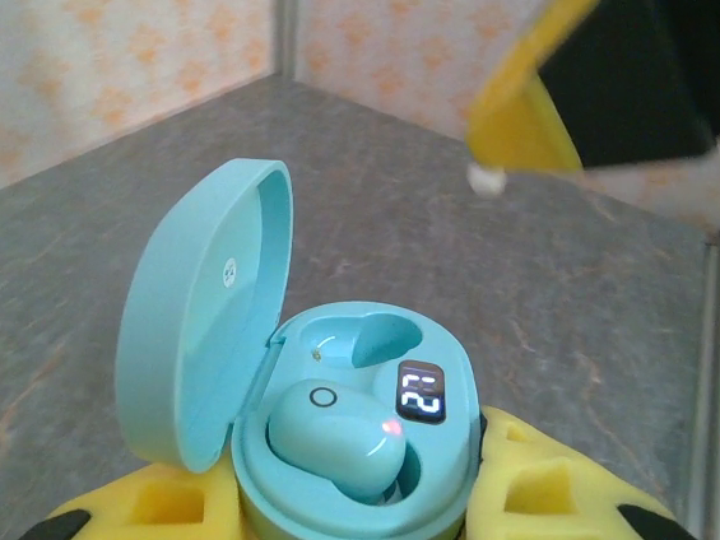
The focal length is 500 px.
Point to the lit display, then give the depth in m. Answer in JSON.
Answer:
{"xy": [418, 396], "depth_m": 0.086}

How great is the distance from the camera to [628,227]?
63.2cm

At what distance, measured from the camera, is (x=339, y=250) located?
0.531 metres

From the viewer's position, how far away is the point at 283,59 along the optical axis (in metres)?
0.867

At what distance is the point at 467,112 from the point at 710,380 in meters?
0.491

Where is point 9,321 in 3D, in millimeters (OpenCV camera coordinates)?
(-295, 44, 410)

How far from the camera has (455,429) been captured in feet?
0.262

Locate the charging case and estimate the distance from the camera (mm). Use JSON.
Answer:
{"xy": [326, 517], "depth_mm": 65}

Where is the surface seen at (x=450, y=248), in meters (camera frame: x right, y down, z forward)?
(0.099, -0.023, 0.556)

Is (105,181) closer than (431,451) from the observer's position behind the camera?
No

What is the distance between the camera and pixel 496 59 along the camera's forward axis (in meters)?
0.713

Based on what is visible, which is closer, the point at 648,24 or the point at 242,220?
the point at 242,220

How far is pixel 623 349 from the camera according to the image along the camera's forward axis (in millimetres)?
475

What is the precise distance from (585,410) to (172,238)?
0.431 meters

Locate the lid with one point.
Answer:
(199,315)

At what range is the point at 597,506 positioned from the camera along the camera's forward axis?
6.2cm

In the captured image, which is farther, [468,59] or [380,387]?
[468,59]

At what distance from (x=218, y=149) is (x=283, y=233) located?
59.5 cm

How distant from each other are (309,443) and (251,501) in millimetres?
11

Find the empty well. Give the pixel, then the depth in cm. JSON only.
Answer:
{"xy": [371, 339], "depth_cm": 10.9}

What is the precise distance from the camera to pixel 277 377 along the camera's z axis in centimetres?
8.8
